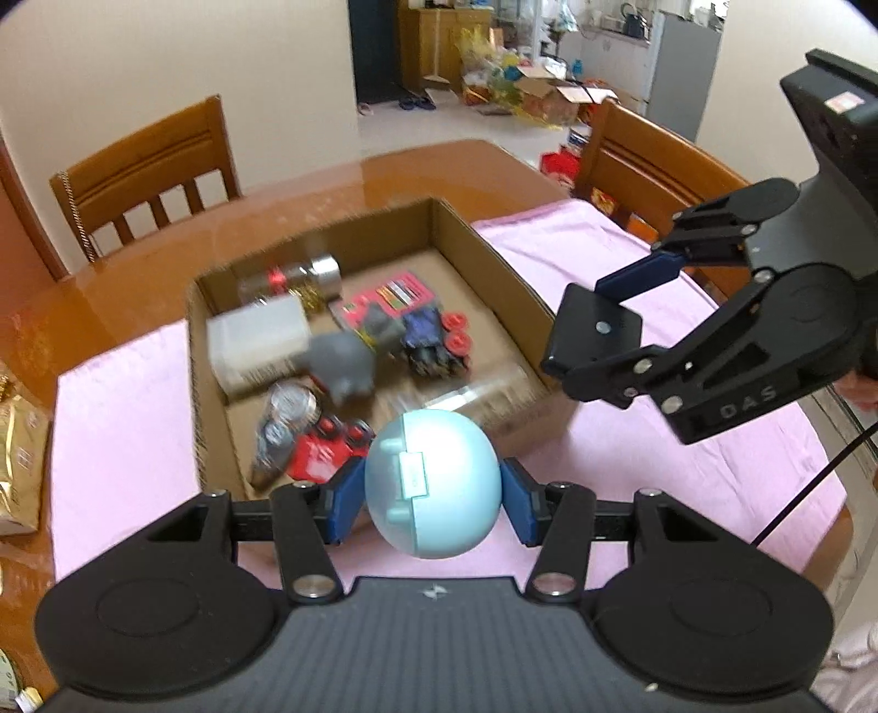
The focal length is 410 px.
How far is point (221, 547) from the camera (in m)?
0.07
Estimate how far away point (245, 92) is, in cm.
144.6
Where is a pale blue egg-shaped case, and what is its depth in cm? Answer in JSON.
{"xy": [432, 483], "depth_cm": 12.9}
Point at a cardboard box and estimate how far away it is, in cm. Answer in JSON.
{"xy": [496, 258], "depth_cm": 31.8}
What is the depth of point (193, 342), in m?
0.27
